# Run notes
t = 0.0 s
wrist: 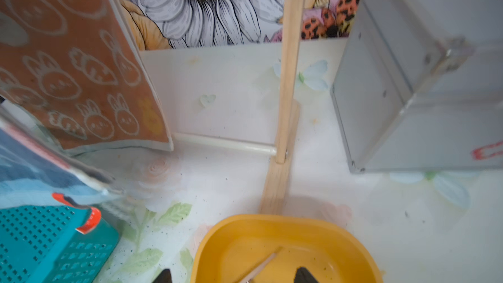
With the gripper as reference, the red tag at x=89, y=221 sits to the left.
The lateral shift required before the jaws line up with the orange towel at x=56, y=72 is 247mm to the left.
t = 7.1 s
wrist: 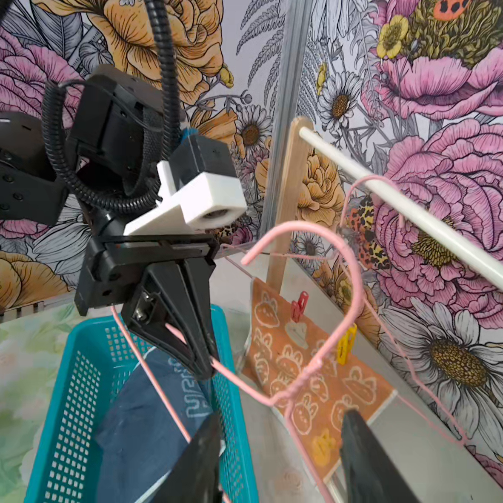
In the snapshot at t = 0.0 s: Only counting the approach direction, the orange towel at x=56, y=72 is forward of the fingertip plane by 224mm.
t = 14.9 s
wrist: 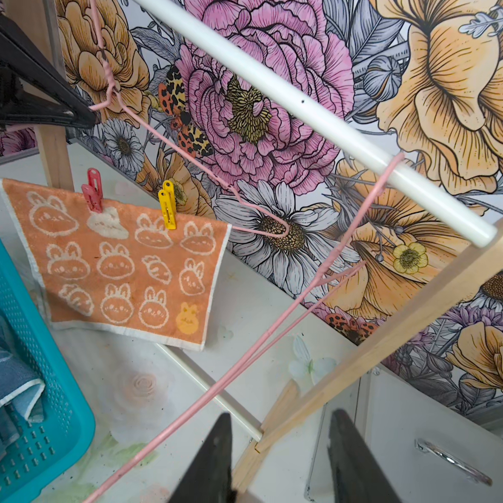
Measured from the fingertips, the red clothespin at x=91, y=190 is 337mm away.
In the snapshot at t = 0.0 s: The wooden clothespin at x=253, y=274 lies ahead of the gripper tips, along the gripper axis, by 79mm.
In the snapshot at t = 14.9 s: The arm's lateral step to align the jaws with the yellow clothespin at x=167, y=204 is 137mm to the left.
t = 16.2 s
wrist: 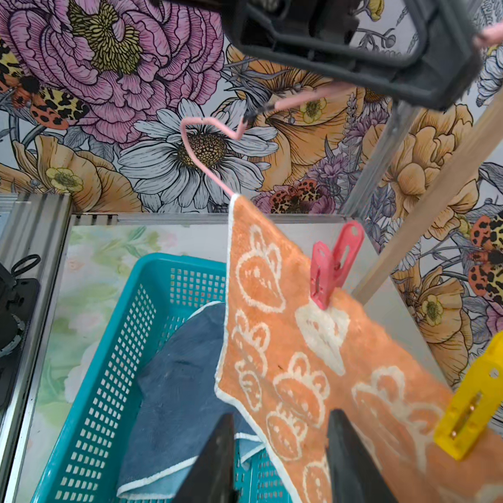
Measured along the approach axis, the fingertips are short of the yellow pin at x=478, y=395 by 11mm.
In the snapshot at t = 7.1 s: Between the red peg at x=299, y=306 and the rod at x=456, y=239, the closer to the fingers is the rod.
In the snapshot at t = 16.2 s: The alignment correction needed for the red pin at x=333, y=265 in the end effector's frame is 26mm to the right and 17mm up.
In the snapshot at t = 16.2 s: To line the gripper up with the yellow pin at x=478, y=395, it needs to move 72mm to the right.
